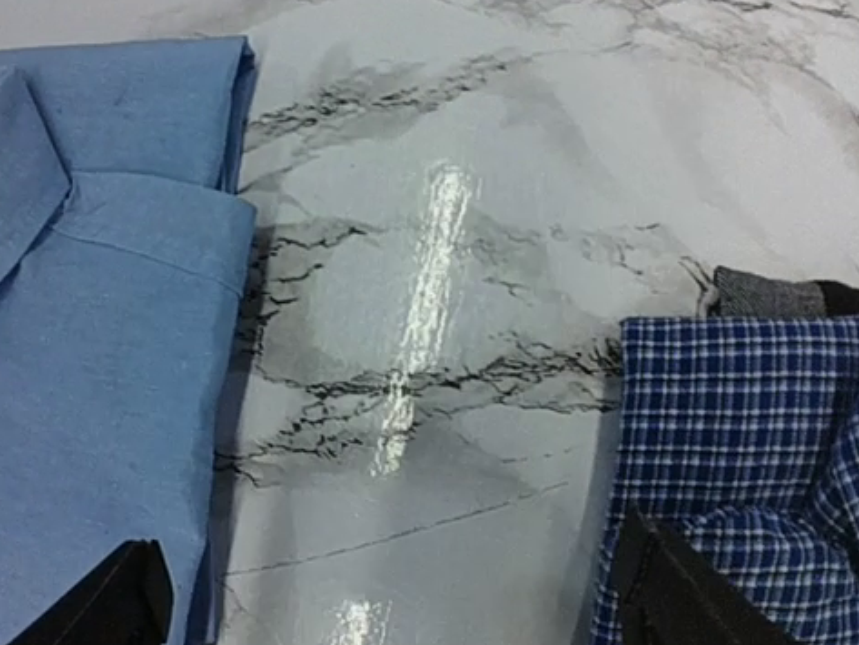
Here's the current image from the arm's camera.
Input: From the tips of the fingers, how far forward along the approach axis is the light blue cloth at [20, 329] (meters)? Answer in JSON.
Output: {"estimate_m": 0.085}
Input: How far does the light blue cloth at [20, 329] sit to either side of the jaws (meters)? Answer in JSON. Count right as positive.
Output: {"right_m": -0.110}
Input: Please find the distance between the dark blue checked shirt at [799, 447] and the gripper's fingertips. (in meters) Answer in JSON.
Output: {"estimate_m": 0.112}
